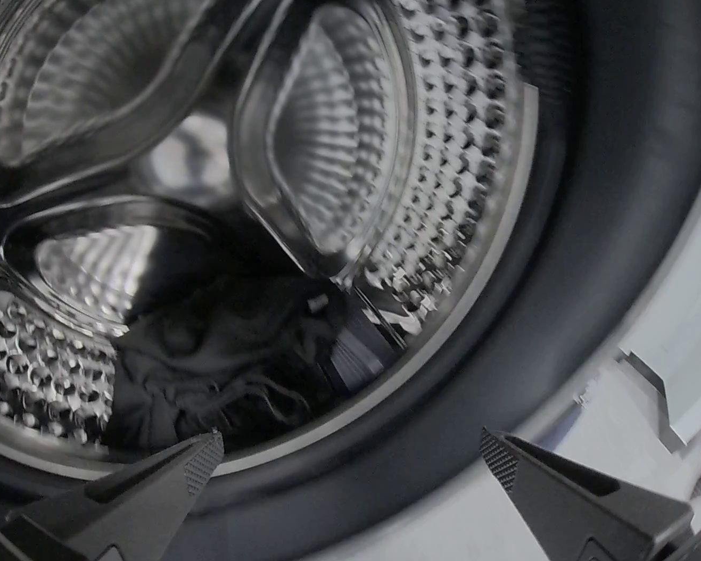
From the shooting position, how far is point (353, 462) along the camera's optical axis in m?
0.157

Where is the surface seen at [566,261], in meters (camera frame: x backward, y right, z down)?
(-0.100, 0.092, -0.009)

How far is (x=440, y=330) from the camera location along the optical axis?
0.167 m

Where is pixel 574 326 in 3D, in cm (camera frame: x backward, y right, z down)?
(-9.8, 9.6, 1.8)

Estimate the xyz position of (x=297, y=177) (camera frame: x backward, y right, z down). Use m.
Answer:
(-0.280, -0.056, -0.109)

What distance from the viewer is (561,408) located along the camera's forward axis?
0.105 m

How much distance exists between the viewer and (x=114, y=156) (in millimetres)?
188

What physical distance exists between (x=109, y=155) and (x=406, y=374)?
0.307 meters

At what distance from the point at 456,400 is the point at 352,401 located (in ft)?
0.253

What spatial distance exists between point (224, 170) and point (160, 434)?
24.3cm

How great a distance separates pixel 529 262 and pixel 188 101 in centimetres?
27.4

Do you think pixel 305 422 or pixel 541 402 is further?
pixel 305 422

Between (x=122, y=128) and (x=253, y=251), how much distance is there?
181mm

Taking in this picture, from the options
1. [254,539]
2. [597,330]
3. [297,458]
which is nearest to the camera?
[597,330]

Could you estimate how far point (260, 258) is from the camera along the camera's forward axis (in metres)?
0.310

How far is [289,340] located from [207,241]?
0.138 metres

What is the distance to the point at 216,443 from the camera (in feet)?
0.291

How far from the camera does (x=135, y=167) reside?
0.204m

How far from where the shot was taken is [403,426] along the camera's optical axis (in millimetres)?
162

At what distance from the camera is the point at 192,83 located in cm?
18.4

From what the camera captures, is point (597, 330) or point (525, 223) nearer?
point (597, 330)

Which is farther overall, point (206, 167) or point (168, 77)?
point (206, 167)

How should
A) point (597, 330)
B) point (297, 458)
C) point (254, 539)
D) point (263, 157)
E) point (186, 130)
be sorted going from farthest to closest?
point (263, 157), point (186, 130), point (297, 458), point (254, 539), point (597, 330)
